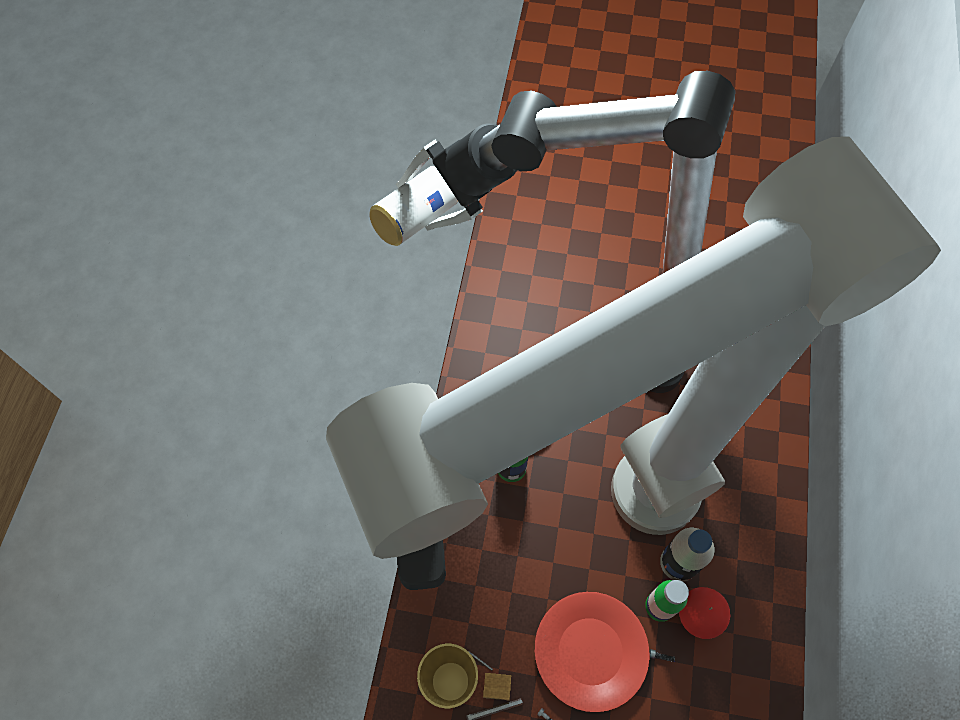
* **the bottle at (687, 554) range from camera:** 116 centimeters.
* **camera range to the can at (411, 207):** 118 centimeters.
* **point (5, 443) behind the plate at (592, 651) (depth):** 88 centimeters.
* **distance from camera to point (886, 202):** 64 centimeters.
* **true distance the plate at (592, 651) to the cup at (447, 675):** 21 centimeters.
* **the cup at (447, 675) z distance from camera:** 120 centimeters.
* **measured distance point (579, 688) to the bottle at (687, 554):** 24 centimeters.
